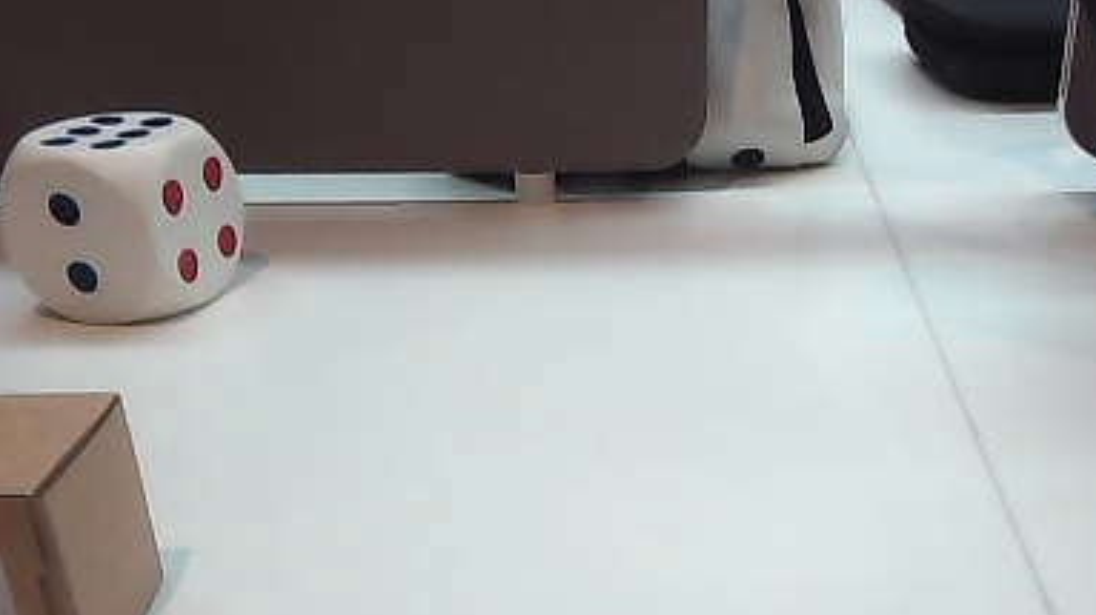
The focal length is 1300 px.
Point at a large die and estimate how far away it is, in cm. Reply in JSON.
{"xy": [124, 227], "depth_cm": 58.0}
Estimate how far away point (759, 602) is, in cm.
40.1
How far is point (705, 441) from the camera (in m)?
0.49
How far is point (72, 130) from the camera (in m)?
0.61
